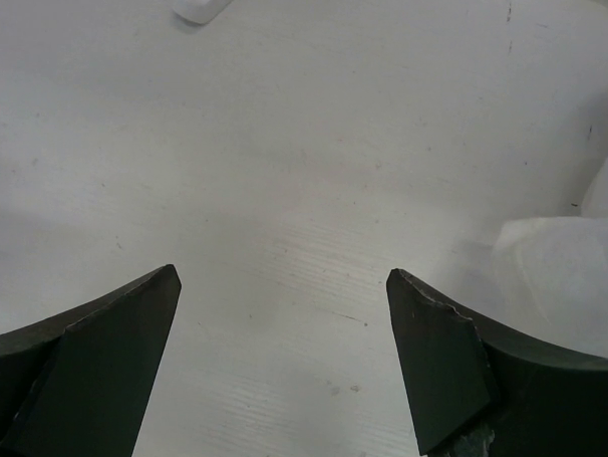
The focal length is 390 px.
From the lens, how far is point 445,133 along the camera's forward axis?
343mm

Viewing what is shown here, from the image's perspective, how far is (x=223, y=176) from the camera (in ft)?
1.095

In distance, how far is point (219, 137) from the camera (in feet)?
1.123

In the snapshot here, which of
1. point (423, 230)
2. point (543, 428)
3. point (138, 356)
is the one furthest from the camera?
point (423, 230)

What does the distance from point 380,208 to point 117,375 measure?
0.257 meters

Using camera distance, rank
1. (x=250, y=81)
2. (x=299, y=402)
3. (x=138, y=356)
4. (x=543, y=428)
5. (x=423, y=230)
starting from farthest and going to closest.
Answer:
(x=250, y=81) → (x=423, y=230) → (x=299, y=402) → (x=138, y=356) → (x=543, y=428)

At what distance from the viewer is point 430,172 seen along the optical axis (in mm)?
335

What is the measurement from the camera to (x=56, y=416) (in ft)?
0.250

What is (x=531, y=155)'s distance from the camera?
33.8 cm

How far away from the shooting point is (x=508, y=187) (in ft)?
1.087

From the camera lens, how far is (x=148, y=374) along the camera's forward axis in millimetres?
125

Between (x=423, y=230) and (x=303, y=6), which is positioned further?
(x=303, y=6)

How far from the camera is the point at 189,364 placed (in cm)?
29.8

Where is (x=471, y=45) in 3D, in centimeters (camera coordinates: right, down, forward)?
(15.4, -16.8, 36.3)

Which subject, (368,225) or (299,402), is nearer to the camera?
(299,402)

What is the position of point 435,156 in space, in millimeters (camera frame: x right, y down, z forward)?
(113, -62, 338)

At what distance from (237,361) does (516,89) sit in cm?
33.4

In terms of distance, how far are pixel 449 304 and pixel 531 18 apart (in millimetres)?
380

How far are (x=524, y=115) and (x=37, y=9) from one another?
464mm

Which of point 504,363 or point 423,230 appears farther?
point 423,230

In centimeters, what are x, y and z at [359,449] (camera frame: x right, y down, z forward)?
(4.1, 16.2, 28.4)

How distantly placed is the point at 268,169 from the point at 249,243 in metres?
0.066

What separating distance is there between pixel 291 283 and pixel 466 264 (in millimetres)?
141
